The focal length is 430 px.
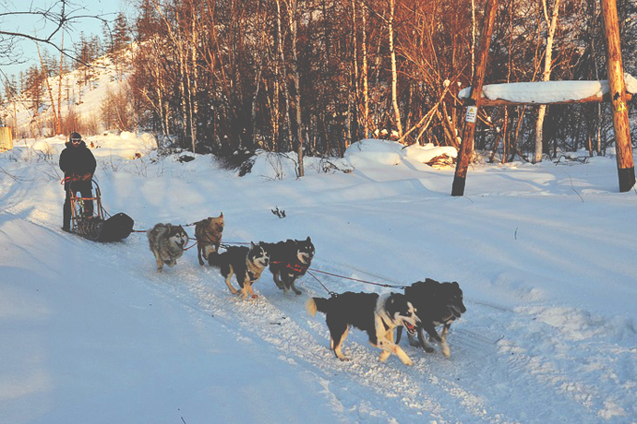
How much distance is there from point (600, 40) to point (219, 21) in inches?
650

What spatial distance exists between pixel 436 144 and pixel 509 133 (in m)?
3.27

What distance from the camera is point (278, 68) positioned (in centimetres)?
1738

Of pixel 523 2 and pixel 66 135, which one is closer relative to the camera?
pixel 523 2

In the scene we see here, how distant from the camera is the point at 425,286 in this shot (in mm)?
4074

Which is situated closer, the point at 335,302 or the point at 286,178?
the point at 335,302

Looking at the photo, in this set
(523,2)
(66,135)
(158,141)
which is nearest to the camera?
(523,2)

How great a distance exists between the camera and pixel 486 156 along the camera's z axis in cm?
1972

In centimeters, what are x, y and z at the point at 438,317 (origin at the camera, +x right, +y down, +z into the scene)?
(110, 96, 390)

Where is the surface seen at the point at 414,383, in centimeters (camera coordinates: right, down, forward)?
(81, 144, 360)

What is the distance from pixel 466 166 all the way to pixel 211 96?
1634 cm

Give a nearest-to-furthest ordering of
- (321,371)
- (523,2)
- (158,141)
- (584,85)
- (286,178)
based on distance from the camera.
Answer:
1. (321,371)
2. (584,85)
3. (286,178)
4. (523,2)
5. (158,141)

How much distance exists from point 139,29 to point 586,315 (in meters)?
23.8

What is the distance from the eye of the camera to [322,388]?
133 inches

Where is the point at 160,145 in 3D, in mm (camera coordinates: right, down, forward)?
(-13388, -5660, 36250)

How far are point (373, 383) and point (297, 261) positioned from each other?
226 cm

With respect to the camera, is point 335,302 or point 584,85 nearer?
point 335,302

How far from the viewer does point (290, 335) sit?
4559 mm

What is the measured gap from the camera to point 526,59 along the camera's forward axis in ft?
62.8

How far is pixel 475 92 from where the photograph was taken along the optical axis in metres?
8.90

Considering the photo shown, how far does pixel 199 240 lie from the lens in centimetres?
728

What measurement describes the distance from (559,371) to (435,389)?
1094mm

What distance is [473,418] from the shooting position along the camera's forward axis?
3.10 m
